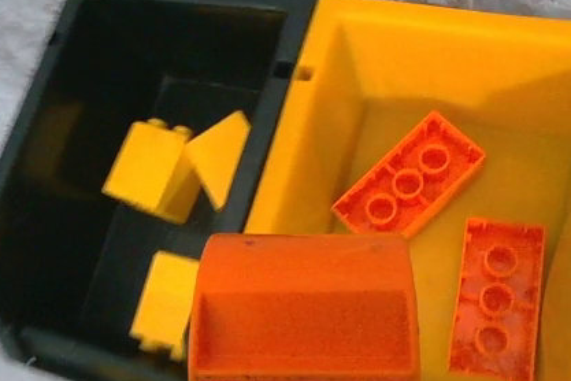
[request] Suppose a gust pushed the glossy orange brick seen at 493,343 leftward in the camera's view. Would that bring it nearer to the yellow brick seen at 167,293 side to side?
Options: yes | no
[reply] yes
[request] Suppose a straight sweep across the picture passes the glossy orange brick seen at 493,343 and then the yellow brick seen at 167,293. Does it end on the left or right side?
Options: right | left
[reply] left
